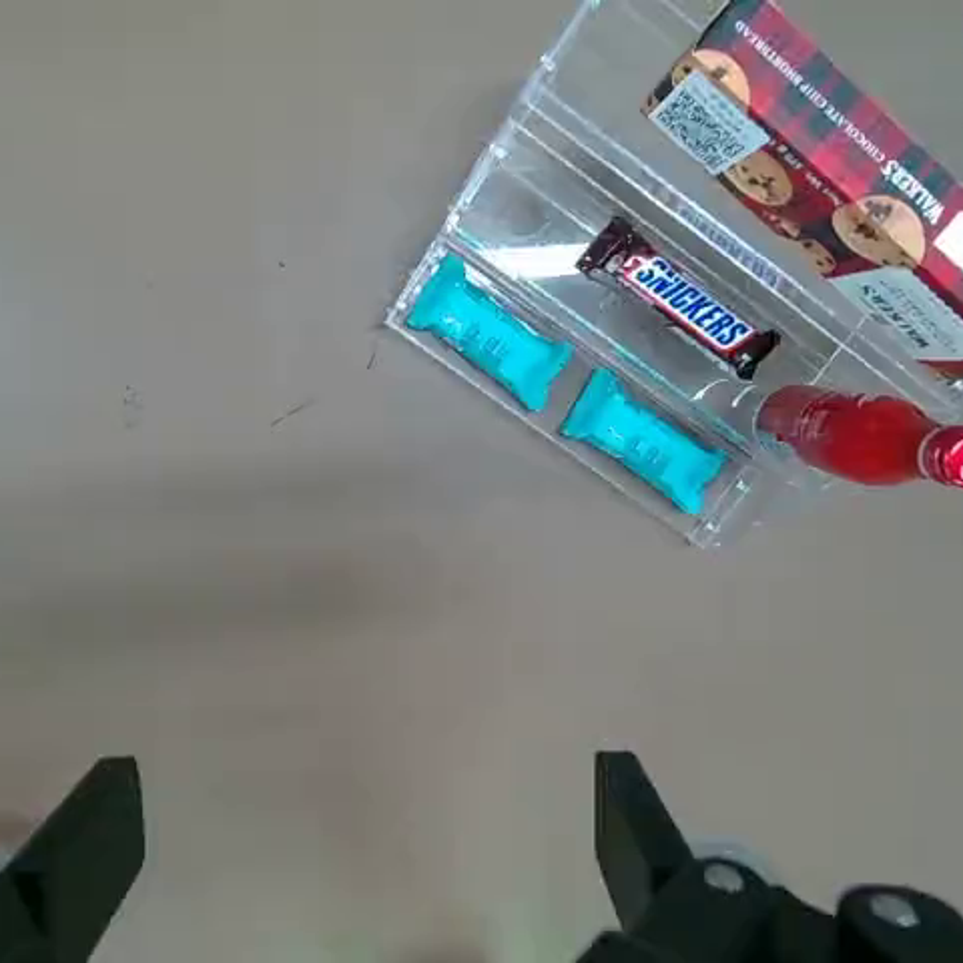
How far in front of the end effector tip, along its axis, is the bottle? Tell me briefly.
About 27.0 cm along the axis.
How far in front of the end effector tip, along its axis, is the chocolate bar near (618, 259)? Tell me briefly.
About 36.8 cm along the axis.
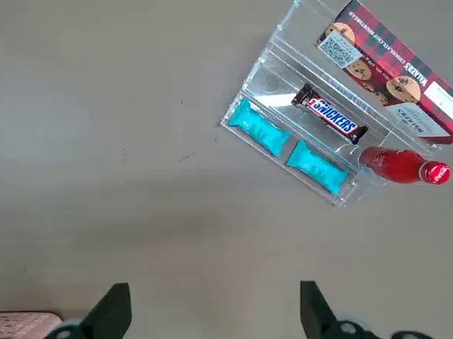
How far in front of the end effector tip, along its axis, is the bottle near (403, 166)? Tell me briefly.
About 26.6 cm along the axis.
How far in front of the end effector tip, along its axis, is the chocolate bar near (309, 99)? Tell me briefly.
About 36.9 cm along the axis.
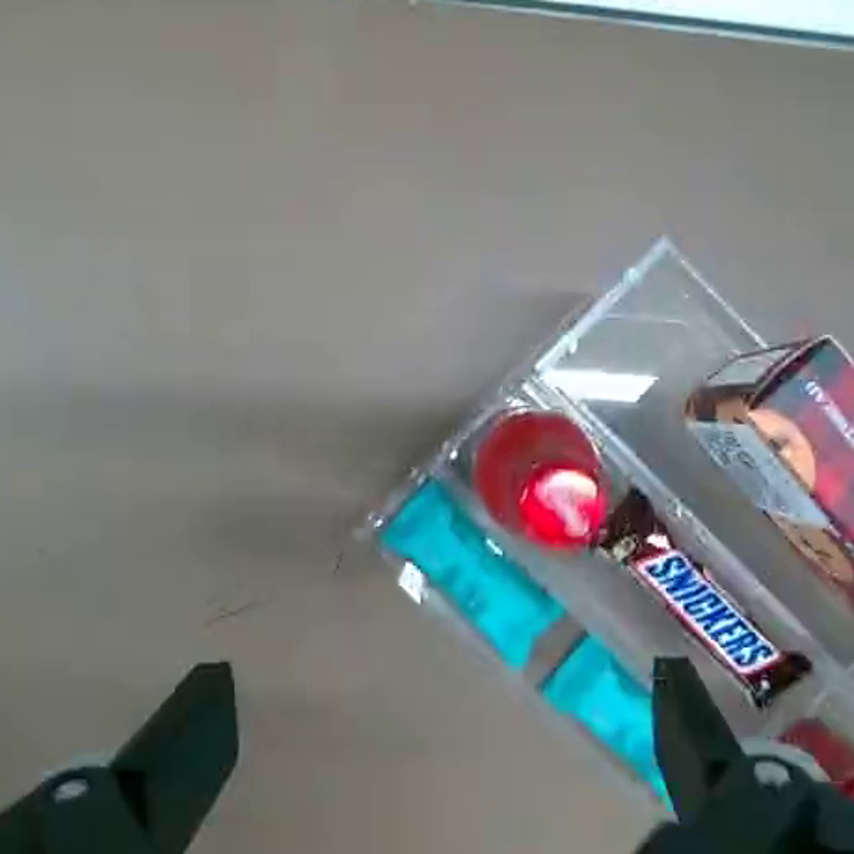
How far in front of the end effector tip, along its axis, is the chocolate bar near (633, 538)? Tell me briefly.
About 22.8 cm along the axis.
